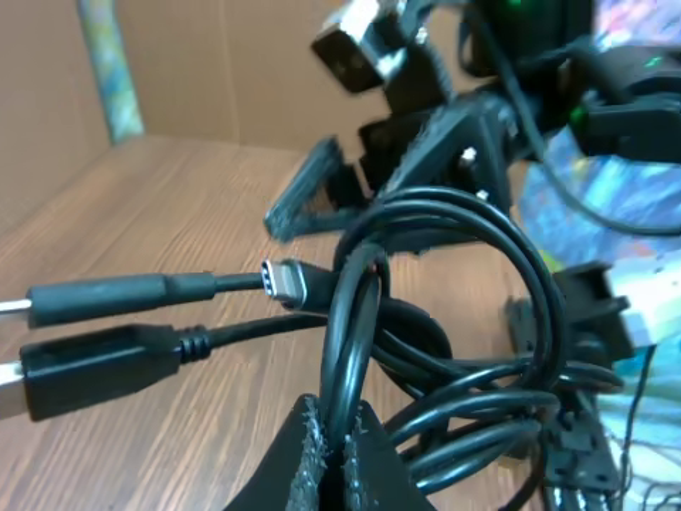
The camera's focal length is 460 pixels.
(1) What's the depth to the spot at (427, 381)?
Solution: 14.2 cm
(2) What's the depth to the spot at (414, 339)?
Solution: 14.4 cm
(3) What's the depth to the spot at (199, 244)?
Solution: 69.3 cm
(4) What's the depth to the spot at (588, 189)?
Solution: 92.8 cm
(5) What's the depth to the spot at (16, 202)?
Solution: 71.4 cm
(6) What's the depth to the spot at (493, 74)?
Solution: 28.7 cm
